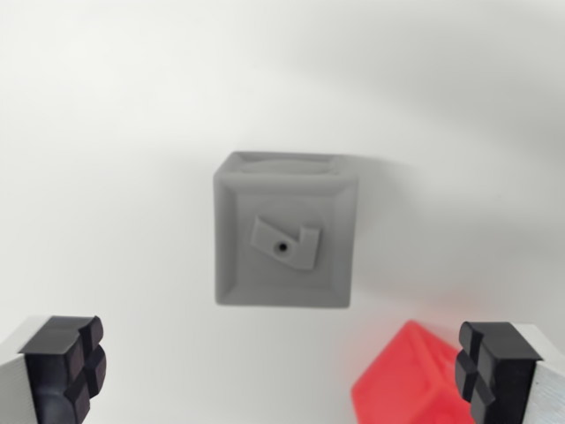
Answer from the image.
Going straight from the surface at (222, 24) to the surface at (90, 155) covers 3.5 in.
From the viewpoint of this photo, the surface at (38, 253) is 9.1 in away.
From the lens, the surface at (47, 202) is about 8.8 in away.
